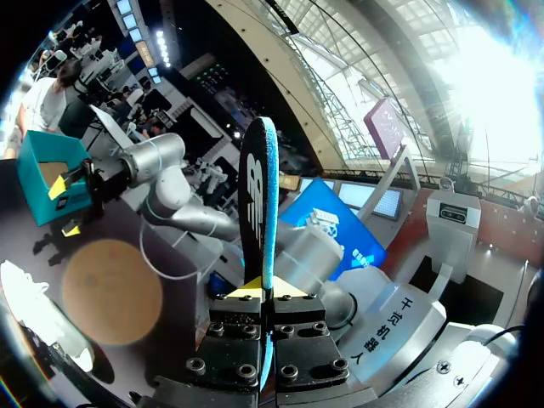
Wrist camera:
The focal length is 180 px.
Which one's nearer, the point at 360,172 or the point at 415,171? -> point at 415,171
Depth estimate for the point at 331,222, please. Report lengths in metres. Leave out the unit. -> 1.43
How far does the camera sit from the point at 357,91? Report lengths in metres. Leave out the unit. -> 3.97
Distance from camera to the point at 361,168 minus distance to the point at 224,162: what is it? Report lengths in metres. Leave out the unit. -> -1.23
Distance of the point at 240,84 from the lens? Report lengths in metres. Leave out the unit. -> 5.31
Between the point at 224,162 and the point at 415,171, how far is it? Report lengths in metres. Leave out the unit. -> 5.62
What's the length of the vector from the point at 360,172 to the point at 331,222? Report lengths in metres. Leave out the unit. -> 4.09
